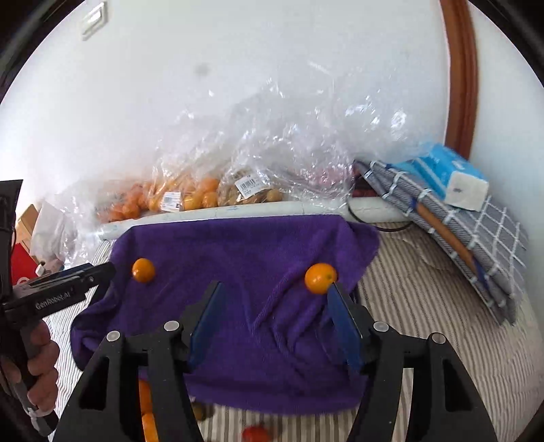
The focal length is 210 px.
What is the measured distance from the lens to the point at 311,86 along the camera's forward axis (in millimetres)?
210

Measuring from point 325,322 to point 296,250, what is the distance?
94 mm

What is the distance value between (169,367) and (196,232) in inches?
9.62

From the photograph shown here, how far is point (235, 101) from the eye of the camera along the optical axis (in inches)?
13.04

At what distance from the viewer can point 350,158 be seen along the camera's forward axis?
243mm

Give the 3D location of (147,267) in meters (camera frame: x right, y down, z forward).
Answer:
(-0.173, 0.049, 0.242)

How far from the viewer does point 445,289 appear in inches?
7.20

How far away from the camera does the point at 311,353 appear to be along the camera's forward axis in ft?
0.523

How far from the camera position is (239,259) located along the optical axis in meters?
0.252

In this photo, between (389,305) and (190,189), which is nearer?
(389,305)

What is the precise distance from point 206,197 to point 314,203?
0.602ft

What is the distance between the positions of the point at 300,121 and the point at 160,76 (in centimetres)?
30.0

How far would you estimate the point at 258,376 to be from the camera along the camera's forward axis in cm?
15.1

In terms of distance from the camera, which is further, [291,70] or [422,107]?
[422,107]

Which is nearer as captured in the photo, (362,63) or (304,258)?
(304,258)

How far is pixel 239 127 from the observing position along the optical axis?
0.328 metres

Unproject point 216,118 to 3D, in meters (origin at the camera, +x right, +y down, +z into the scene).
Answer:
(-0.107, -0.202, 0.327)
